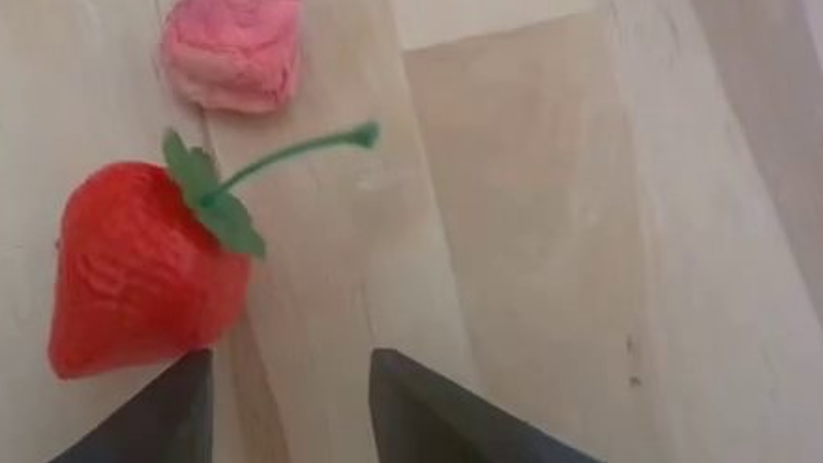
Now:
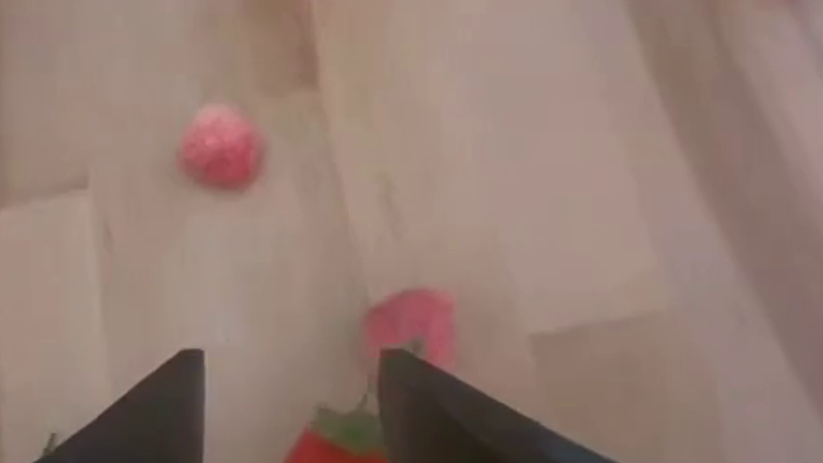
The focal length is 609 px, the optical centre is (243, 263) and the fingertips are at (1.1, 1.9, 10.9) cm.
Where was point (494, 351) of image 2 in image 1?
[356, 74]
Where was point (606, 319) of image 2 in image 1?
[505, 30]
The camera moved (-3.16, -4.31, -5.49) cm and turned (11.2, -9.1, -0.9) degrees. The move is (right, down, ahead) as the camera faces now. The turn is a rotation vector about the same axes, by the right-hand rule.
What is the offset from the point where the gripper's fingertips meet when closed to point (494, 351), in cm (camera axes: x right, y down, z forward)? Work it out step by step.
In image 1: (356, 74)
Lens distortion: small
With the camera's turn undone = (356, 74) rotated by (-11.2, 9.1, 0.9) degrees = (455, 196)
Disparity in y = 196 - 351 = -155 px
Pixels from centre = 196 - 263 = -67 px
Depth = (focal length * move down - pixels from centre * move ahead) / disparity = (609 * (-4.31) - (-67) * (-5.49)) / (-155) = (-2624.79 - 367.83) / (-155) = -2992.62 / (-155) = 19.3 cm
Right of the camera = (x - centre x) * depth / focal length = (494 - 243) * 19.3 / 609 = 8.0 cm
Down from the camera = (y - centre y) * depth / focal length = (351 - 263) * 19.3 / 609 = 2.8 cm
Offset = (right, down, depth) - fingertips = (8.0, 2.8, 19.3) - (1.1, 1.9, 10.9) = (6.9, 0.9, 8.4) cm
Between the fingers? no
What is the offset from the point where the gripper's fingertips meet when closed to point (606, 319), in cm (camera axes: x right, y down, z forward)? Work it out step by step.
In image 1: (505, 30)
Lens distortion: small
With the camera's turn undone = (505, 30) rotated by (-11.2, 9.1, 0.9) degrees = (613, 150)
Disparity in y = 150 - 319 = -169 px
Pixels from centre = 150 - 263 = -113 px
Depth = (focal length * move down - pixels from centre * move ahead) / disparity = (609 * (-4.31) - (-113) * (-5.49)) / (-169) = (-2624.79 - 620.37) / (-169) = -3245.16 / (-169) = 19.2 cm
Right of the camera = (x - centre x) * depth / focal length = (606 - 243) * 19.2 / 609 = 11.4 cm
Down from the camera = (y - centre y) * depth / focal length = (319 - 263) * 19.2 / 609 = 1.8 cm
Offset = (right, down, depth) - fingertips = (11.4, 1.8, 19.2) - (1.1, 1.9, 10.9) = (10.3, -0.1, 8.3) cm
Between the fingers? no
